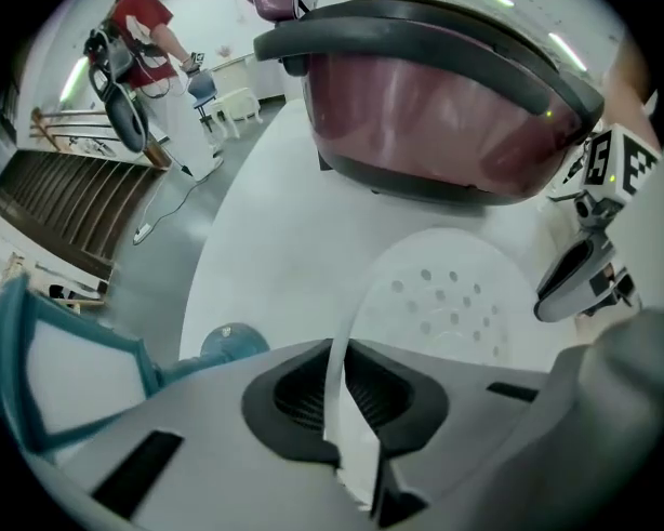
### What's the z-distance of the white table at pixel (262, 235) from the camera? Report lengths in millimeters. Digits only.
194

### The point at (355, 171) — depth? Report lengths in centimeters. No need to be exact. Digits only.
14

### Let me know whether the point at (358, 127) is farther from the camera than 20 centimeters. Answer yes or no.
No

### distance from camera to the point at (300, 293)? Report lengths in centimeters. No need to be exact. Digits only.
16

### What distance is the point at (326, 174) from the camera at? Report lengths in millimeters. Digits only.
231

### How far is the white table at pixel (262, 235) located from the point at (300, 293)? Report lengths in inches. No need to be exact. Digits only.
4

